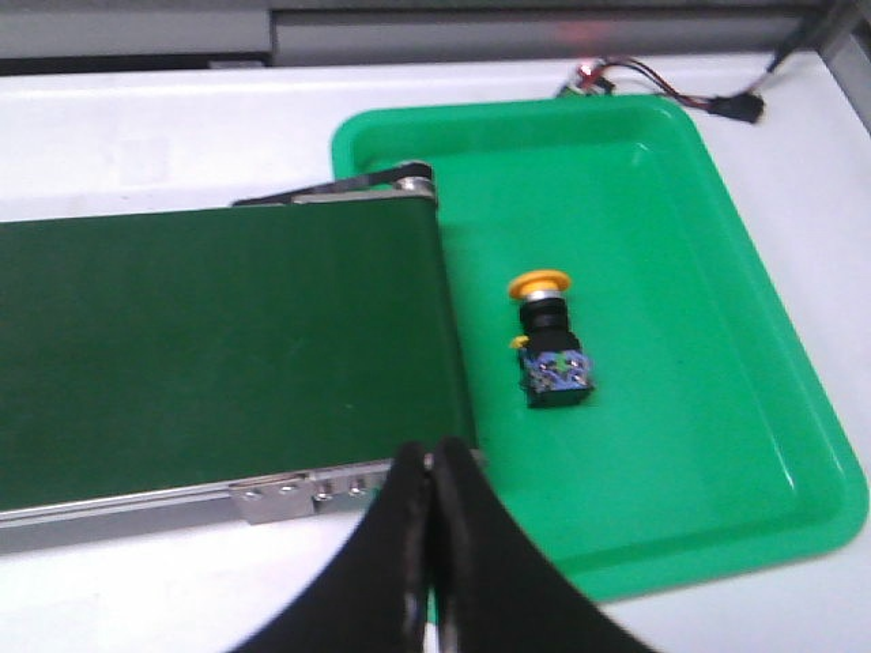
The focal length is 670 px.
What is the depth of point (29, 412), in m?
0.29
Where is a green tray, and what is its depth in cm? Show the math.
Location: (705, 463)
Edges: (492, 105), (726, 573)
Span in the image = √((726 - 492)² + (573 - 105)²) = 523 px
Physical span ≈ 32.0 cm
Depth = focal length × physical span / span in the image = 670 × 32.0 / 523 = 41.0 cm
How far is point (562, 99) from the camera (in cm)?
48.0
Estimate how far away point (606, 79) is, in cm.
53.5
